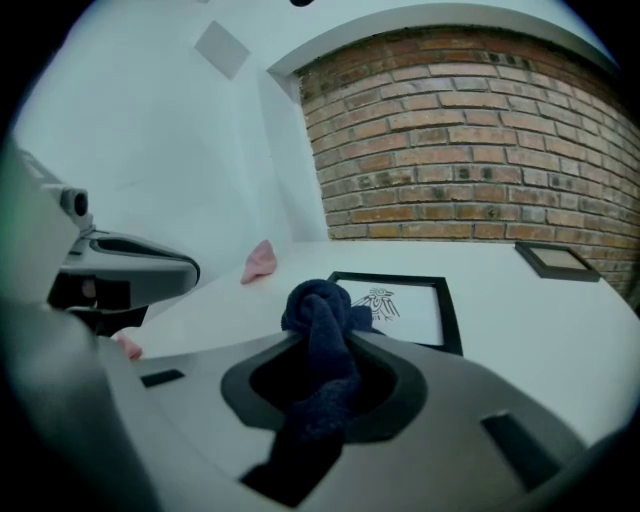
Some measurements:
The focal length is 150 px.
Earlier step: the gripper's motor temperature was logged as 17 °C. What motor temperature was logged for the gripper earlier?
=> 17 °C
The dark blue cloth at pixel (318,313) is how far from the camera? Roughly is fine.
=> 4 inches
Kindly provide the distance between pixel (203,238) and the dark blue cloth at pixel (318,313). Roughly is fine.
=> 18 inches
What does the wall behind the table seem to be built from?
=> The reddish-brown part of the wall appears to be made of bricks.
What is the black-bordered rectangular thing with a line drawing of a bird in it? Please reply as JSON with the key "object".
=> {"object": "picture frame"}
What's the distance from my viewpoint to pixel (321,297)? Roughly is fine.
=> 4 inches
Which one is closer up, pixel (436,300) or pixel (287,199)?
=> pixel (436,300)
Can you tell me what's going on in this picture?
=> A robot gripper is at a bundle of dark blue cloth over a white surface, with black frames, small pink items and a brick wall beyond.
